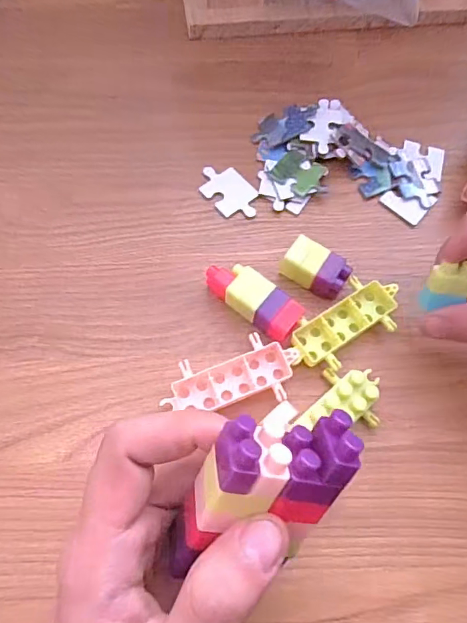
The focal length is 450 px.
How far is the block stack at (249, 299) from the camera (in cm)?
24.8
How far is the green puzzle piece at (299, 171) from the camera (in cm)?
28.9
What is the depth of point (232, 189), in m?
0.283
